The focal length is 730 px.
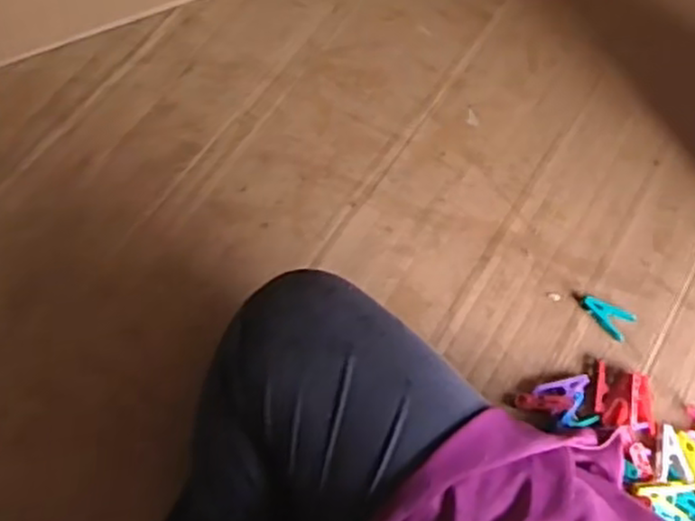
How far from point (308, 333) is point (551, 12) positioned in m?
0.562

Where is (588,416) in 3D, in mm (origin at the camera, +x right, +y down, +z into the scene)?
(223, 145, 679)

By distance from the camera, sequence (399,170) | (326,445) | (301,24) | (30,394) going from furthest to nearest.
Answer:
(301,24) → (399,170) → (30,394) → (326,445)

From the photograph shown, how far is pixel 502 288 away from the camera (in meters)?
0.740

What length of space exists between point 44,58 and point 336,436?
1.911ft

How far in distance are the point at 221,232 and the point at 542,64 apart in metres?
0.424

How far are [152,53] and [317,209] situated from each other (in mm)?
284

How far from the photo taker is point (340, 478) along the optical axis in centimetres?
51.4

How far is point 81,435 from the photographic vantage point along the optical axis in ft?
2.222

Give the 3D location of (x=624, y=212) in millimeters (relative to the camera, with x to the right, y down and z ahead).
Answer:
(294, -51, 774)

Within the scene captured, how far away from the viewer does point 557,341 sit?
71.8 cm

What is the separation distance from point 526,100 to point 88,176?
49.7 centimetres

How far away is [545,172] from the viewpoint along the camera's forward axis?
0.796 metres

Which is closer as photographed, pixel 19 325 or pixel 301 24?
pixel 19 325

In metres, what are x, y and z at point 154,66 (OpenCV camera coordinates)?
(-0.225, -0.226, 0.838)

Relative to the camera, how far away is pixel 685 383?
0.699 metres

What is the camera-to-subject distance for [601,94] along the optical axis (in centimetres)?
83.5

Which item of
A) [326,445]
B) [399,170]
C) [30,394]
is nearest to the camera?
[326,445]

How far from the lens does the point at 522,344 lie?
0.718m

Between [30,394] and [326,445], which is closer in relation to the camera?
[326,445]

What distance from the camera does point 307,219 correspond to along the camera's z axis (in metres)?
0.764

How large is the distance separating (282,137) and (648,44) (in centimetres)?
44.8
